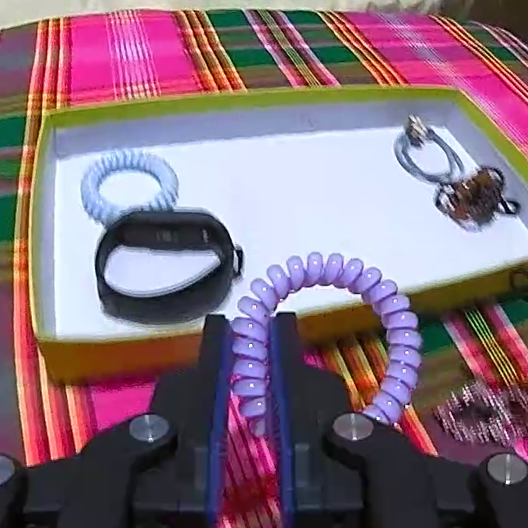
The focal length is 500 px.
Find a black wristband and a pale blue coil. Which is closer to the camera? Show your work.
Black wristband: pixel (182, 228), depth ≈ 23.6 cm
Pale blue coil: pixel (115, 162), depth ≈ 28.0 cm
Depths: 23.6 < 28.0
Answer: black wristband
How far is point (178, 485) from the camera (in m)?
0.069
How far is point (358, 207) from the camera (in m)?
0.279
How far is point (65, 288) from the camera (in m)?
0.220
